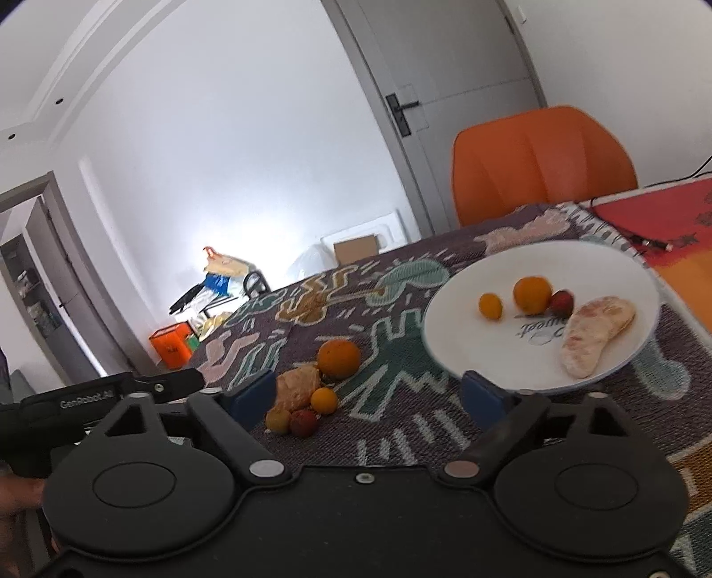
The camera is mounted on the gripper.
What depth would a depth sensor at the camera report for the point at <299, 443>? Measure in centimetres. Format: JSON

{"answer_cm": 26}

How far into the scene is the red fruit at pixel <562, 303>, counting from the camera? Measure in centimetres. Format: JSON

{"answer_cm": 24}

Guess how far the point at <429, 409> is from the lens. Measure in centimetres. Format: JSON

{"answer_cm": 24}

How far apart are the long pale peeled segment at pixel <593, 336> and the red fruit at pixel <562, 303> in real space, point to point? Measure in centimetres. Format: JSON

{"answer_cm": 5}

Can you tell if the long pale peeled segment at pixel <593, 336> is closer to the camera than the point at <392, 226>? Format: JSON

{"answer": true}

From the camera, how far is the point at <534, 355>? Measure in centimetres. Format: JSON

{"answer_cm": 24}

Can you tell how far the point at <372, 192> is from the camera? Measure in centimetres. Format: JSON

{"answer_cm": 172}

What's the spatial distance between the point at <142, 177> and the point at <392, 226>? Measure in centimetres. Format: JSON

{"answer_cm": 176}

